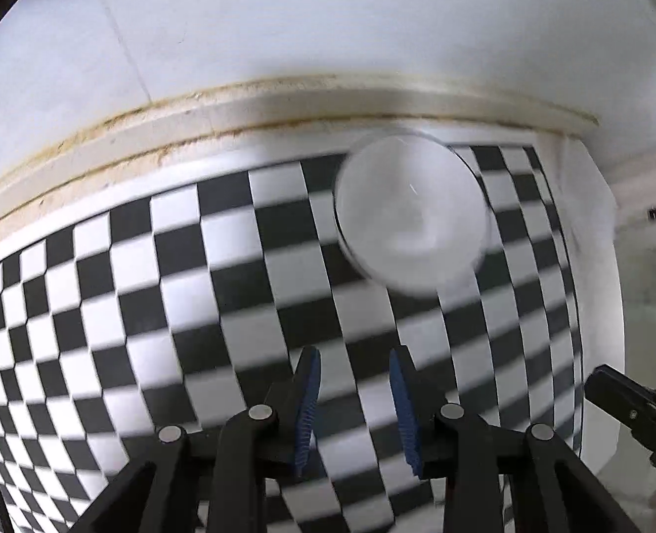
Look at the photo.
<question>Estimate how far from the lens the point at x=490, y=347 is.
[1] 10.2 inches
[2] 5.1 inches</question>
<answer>1</answer>
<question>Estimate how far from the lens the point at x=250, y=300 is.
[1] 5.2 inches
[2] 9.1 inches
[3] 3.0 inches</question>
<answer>2</answer>
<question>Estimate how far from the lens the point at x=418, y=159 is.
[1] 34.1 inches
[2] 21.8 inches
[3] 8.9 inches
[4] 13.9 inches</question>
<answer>3</answer>
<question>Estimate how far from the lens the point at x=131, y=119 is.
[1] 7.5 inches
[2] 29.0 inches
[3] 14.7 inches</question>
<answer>1</answer>
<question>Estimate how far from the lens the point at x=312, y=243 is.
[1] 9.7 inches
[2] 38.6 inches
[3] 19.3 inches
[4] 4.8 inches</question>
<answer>1</answer>
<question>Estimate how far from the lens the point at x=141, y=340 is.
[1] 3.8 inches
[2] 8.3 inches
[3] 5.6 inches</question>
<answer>2</answer>
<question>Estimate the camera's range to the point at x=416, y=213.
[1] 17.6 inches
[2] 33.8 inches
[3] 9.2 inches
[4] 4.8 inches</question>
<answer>3</answer>
